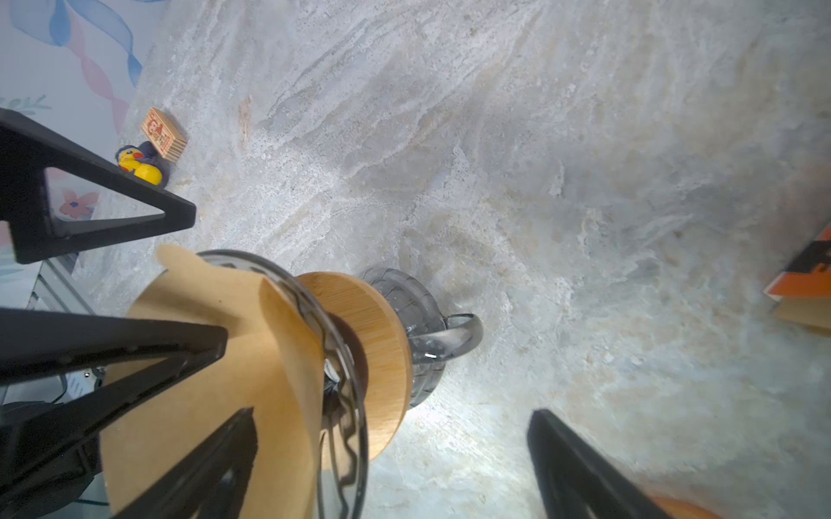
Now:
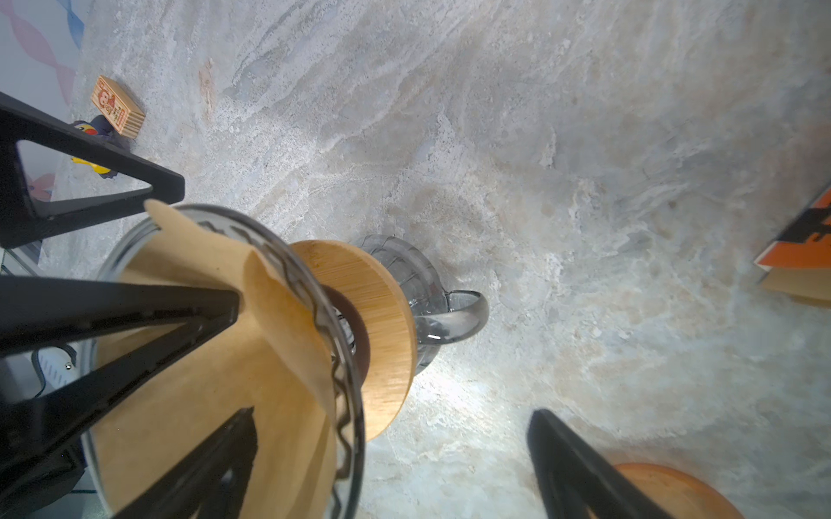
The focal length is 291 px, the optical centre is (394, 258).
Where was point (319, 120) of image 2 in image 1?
[344, 150]
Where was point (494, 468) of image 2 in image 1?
[506, 498]
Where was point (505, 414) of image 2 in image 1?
[517, 440]
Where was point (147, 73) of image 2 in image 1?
[192, 106]
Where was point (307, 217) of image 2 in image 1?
[328, 237]
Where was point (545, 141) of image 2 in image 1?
[554, 173]
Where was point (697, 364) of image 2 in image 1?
[714, 394]
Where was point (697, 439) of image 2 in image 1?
[718, 475]
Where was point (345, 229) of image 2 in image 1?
[362, 249]
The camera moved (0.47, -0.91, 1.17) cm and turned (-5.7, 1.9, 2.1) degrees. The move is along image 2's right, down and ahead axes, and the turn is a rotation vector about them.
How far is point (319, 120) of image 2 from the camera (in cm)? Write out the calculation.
In image 1: (344, 150)
Lens distortion: small, but non-square pixels can throw off triangulation
Depth ≈ 25.4 cm
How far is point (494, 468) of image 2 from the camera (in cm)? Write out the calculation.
In image 1: (506, 498)
Lens distortion: small, but non-square pixels can throw off triangulation
Depth ≈ 23.1 cm
